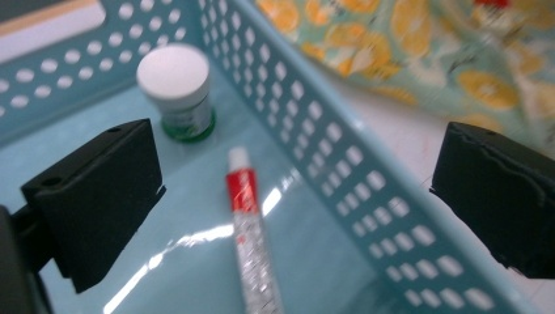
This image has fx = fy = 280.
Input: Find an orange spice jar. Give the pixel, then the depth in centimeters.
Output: The camera can't see the orange spice jar from here.
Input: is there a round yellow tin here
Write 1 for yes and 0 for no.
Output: 0
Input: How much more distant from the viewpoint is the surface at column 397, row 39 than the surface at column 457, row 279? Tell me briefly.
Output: The surface at column 397, row 39 is farther by 9.1 centimetres.
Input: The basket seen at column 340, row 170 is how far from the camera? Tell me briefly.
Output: Close to 15.0 centimetres.
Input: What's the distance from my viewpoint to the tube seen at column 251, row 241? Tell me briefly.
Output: Approximately 15.8 centimetres.
